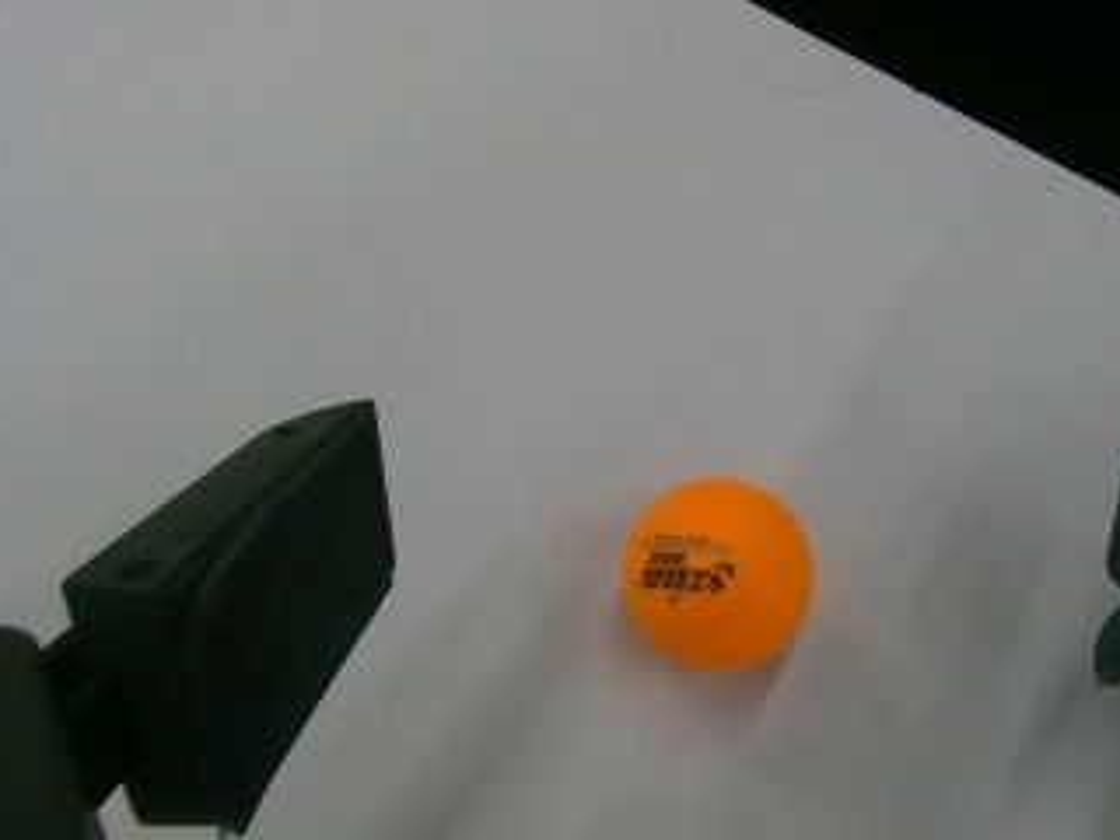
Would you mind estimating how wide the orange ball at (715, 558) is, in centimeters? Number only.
3.7
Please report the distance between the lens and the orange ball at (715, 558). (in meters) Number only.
0.144
